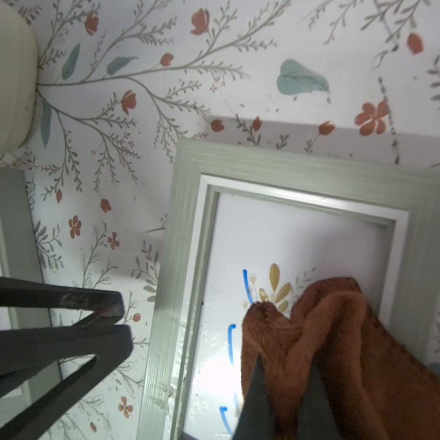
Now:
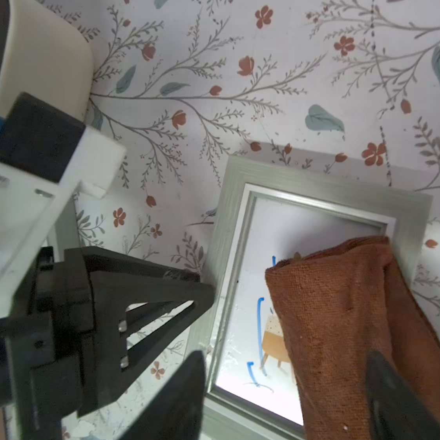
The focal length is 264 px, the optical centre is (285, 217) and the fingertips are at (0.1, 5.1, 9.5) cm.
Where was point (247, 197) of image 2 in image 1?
[204, 193]
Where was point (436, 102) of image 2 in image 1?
out of view
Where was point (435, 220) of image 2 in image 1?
out of view
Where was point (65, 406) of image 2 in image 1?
out of view
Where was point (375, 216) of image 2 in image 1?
[377, 210]
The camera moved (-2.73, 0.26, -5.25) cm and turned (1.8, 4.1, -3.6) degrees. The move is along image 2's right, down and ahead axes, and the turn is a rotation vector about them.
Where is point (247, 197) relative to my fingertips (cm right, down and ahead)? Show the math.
Same point in image 1: (204, 193)
Lens distortion: small
With the camera's turn undone = (204, 193) rotated by (-1.8, -4.1, 3.6) degrees = (185, 195)
Disparity in x = 185 - 247 = -62 px
Pixels from centre = 185 - 285 = -100 px
Depth = (focal length * move right - pixels from centre * move ahead) / disparity = (264 * (-2.73) - (-100) * (-5.25)) / (-62) = (-720.72 - 525) / (-62) = -1245.72 / (-62) = 20.1 cm
Right of the camera = (x - centre x) * depth / focal length = (247 - 285) * 20.1 / 264 = -2.9 cm
Down from the camera = (y - centre y) * depth / focal length = (197 - 217) * 20.1 / 264 = -1.5 cm
From the fingertips = (right, down, depth) - fingertips = (-2.9, -1.5, 20.1) - (0.1, 5.1, 9.5) = (-3.0, -6.6, 10.6) cm
If I closed now, would that point be between the fingertips? no
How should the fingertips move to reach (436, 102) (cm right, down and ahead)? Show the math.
Same point in image 1: out of view, so can't triangulate
Depth by eye ≈ 18.2 cm
Right of the camera ≈ 10.5 cm
Down from the camera ≈ -7.5 cm
From the fingertips = (right, down, depth) - fingertips = (10.5, -7.5, 18.2) - (0.1, 5.1, 9.5) = (10.4, -12.6, 8.7) cm
If I closed now, would that point be between the fingertips? no
